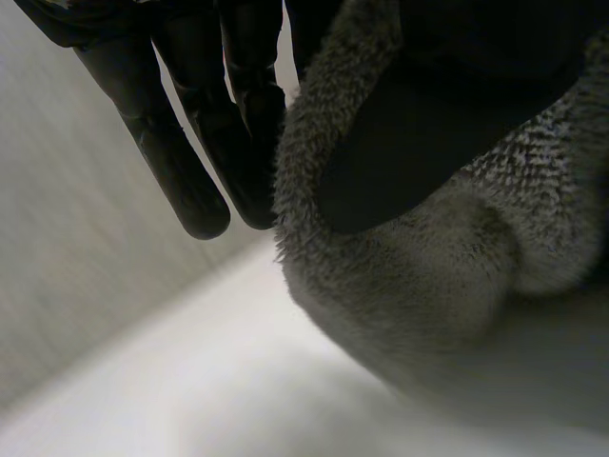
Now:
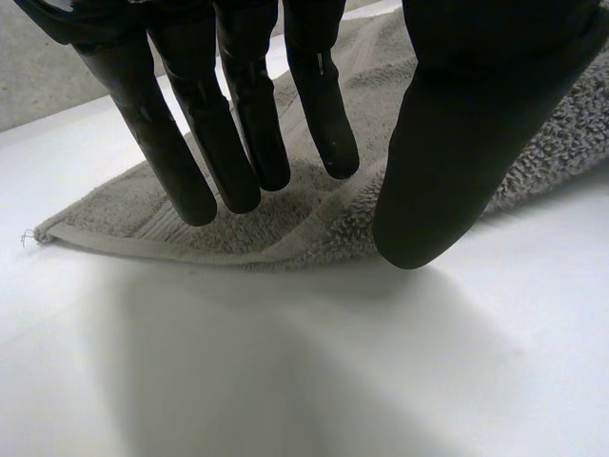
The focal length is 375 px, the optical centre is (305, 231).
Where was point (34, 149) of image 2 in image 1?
[153, 408]
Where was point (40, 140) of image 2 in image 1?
[155, 387]
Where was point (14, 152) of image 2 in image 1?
[131, 415]
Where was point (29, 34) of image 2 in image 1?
[134, 251]
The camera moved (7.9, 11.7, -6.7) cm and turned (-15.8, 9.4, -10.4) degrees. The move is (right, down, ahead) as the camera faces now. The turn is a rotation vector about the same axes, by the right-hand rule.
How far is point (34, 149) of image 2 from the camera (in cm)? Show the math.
In image 1: (153, 408)
Lens distortion: small
Corrected for the turn = (153, 408) rotated by (15.8, -9.4, 10.4) degrees = (70, 269)
Parallax in y = 269 − 149 = 120 px
Pixels from centre = 269 − 231 = 38 px
Depth = (focal length × move down − pixels from centre × move ahead) ÷ parallax = (375 × 11.7 − 38 × (-6.7)) ÷ 120 = (4387.5 − (-254.6)) ÷ 120 = 4642.1 ÷ 120 = 38.7 cm
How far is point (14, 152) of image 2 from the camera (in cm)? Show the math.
In image 1: (131, 415)
Lens distortion: small
Corrected for the turn = (131, 415) rotated by (15.8, -9.4, 10.4) degrees = (45, 272)
Parallax in y = 272 − 152 = 120 px
Pixels from centre = 272 − 231 = 41 px
Depth = (focal length × move down − pixels from centre × move ahead) ÷ parallax = (375 × 11.7 − 41 × (-6.7)) ÷ 120 = (4387.5 − (-274.7)) ÷ 120 = 4662.2 ÷ 120 = 38.9 cm
